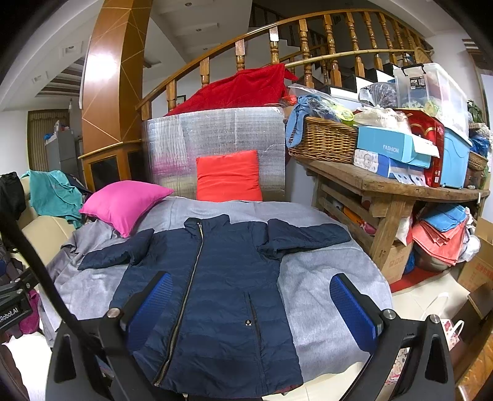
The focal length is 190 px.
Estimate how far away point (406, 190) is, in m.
0.539
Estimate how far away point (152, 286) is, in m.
0.090
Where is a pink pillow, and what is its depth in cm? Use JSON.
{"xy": [120, 202], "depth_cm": 73.4}
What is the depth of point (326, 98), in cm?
76.5
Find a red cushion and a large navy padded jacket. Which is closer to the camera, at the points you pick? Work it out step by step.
Red cushion: pixel (225, 177), depth ≈ 117.5 cm
Large navy padded jacket: pixel (230, 347), depth ≈ 30.9 cm
Compare the depths: 30.9 < 117.5
Closer to the camera: large navy padded jacket
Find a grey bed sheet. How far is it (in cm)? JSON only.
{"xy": [326, 345], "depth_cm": 32.6}
